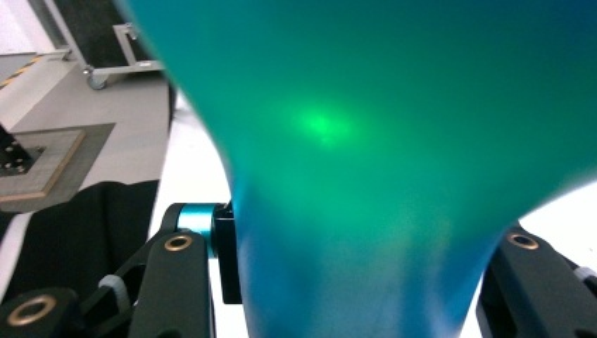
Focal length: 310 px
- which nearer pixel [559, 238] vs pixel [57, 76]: pixel [559, 238]
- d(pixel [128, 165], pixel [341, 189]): 4.4 feet
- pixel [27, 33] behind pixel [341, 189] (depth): 6.3 feet
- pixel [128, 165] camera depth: 4.0 feet
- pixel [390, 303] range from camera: 0.2 feet
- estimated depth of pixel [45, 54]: 6.8 feet
